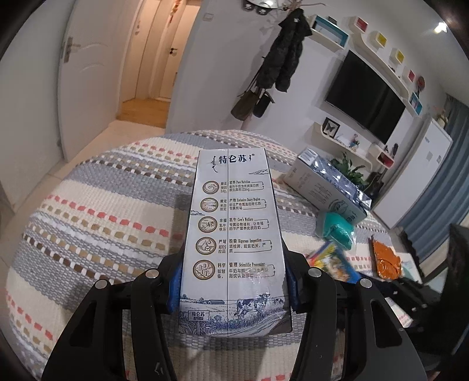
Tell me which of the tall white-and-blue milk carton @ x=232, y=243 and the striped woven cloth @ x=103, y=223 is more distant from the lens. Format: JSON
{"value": "striped woven cloth"}

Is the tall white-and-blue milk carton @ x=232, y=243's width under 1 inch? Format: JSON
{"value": false}

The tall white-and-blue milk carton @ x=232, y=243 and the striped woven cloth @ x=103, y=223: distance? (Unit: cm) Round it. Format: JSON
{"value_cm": 12}

